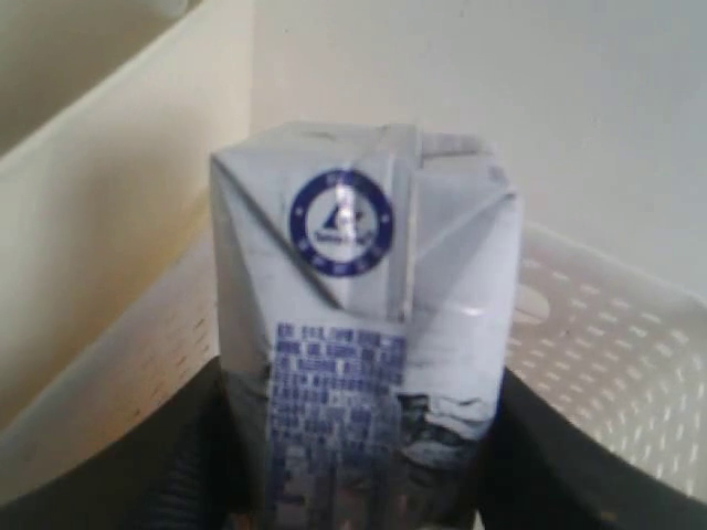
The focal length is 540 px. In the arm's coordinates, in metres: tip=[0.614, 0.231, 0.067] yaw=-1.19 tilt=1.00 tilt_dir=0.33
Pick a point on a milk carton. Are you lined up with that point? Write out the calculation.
Milk carton: pixel (366, 331)
Where the gripper would land if it went straight down: (358, 396)
Error right in the image ≈ -0.005 m
Error up in the image ≈ -0.009 m (measured in the arm's xy plane; from this camera angle, the point appears above the landing spot)
Image right, in the arm's axes = (cos(yaw), sin(yaw)) = (cos(-1.19), sin(-1.19)) = (0.372, -0.928)
Image up, in the arm's axes = (-sin(yaw), cos(yaw)) = (0.928, 0.372)
Move = error right × image right + error up × image up = -0.005 × (0.372, -0.928) + (-0.009) × (0.928, 0.372) = (-0.010, 0.001) m
Target = tip + move = (0.614, 0.231) + (-0.010, 0.001) = (0.604, 0.232) m
Distance to move = √((-0.010)² + 0.001²) = 0.010 m
Lined up (within 0.02 m)? 0.010 < 0.02, so yes
